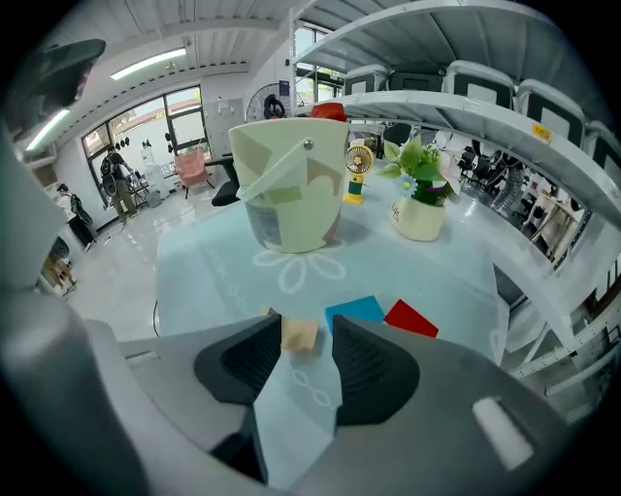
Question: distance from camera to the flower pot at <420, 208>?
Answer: 22.8 cm.

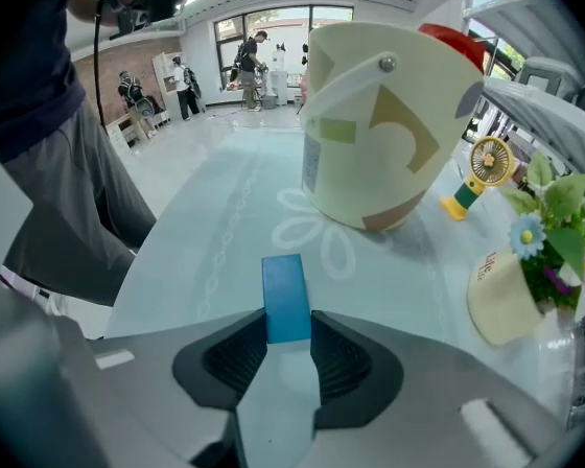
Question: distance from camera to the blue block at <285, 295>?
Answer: 10.8 cm.

